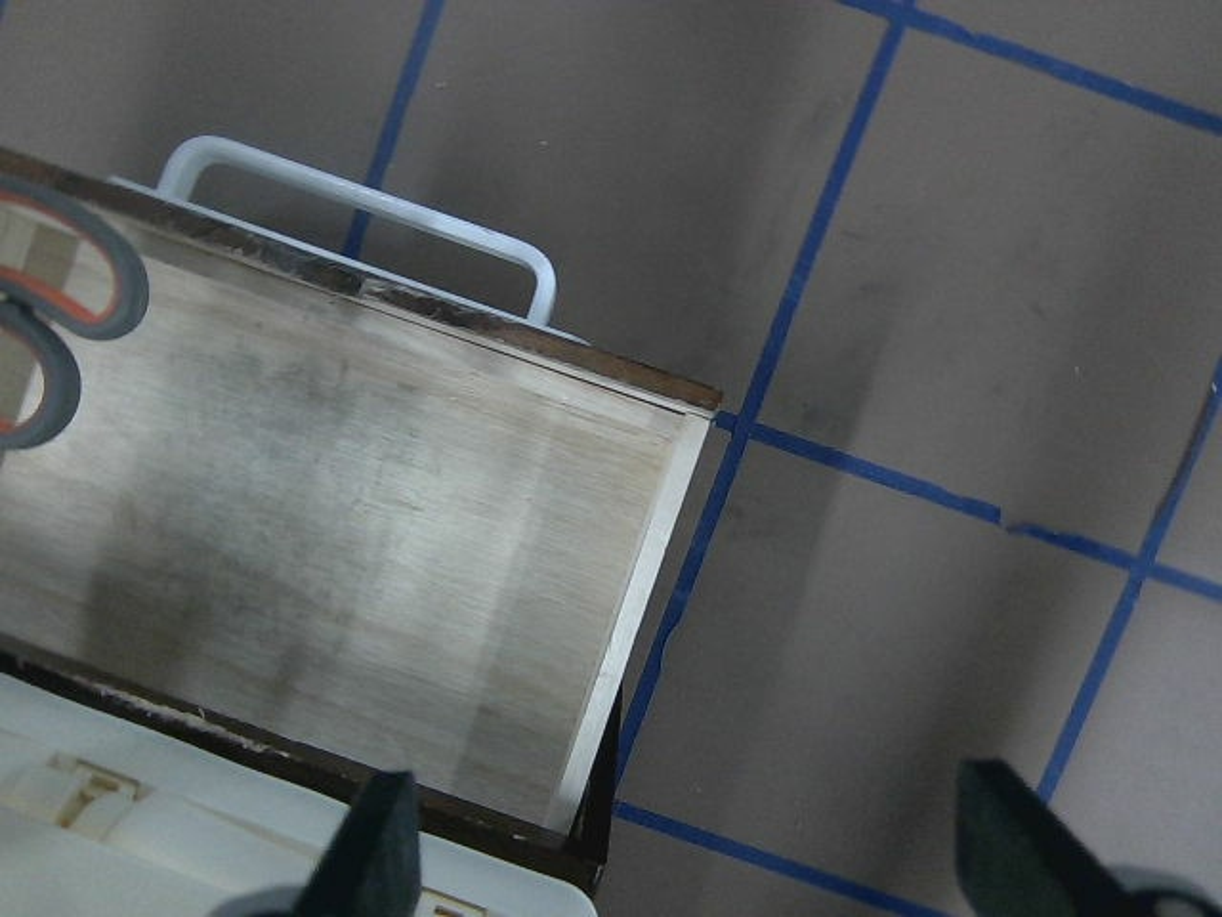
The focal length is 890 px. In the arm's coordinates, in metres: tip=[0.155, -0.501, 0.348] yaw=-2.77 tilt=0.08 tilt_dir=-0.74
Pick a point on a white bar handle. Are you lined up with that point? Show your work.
White bar handle: pixel (197, 153)
Going straight down, the gripper lands at: (663, 541)
Gap right in the image ≈ -0.184 m
Gap up in the image ≈ 0.180 m
Image right, in the arm's axes = (cos(yaw), sin(yaw)) = (cos(-2.77), sin(-2.77)) = (-0.932, -0.363)
Image up, in the arm's axes = (-sin(yaw), cos(yaw)) = (0.363, -0.932)
Move = gap right * image right + gap up * image up = -0.184 * (-0.932, -0.363) + 0.180 * (0.363, -0.932) = (0.237, -0.101) m
Goal = tip + move = (0.155, -0.501) + (0.237, -0.101) = (0.392, -0.602) m
Distance to move = sqrt(0.237^2 + (-0.101)^2) = 0.258 m
Lined up (within 0.02 m)? 0.258 >= 0.02, so no
